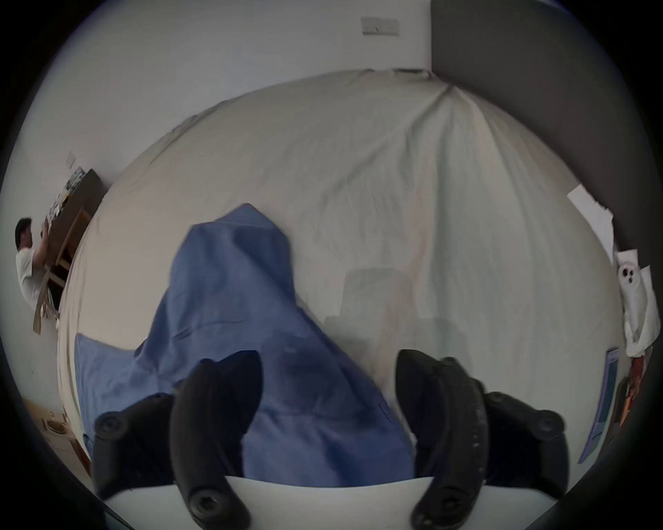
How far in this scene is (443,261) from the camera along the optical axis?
0.413 ft

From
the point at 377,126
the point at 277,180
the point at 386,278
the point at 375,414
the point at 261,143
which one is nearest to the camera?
the point at 375,414

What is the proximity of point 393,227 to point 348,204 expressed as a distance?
4.3 cm

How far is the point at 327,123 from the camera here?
243 mm

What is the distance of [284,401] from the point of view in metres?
0.099

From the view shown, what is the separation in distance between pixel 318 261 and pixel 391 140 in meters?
0.180

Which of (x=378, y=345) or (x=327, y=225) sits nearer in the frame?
(x=378, y=345)

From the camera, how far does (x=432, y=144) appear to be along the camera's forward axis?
190mm

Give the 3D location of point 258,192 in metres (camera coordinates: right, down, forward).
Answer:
(-0.077, -0.077, 0.189)

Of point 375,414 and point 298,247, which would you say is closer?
point 375,414

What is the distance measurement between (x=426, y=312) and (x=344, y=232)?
0.083 metres

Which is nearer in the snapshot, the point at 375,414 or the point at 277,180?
the point at 375,414

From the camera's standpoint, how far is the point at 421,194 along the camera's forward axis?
0.509ft

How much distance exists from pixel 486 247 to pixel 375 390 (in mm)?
133

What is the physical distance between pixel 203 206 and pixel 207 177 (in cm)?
6.9

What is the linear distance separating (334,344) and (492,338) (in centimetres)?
10.8

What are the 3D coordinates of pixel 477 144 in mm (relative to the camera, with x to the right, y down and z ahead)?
(199, -165, 185)

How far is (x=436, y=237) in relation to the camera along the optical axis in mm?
135

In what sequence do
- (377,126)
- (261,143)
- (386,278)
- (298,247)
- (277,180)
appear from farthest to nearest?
(261,143) → (377,126) → (277,180) → (298,247) → (386,278)

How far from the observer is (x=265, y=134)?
0.847 ft

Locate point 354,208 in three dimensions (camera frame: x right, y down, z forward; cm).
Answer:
(1.9, -4.7, 15.8)

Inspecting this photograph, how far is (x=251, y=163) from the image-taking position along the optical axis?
221mm

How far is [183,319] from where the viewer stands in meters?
0.118
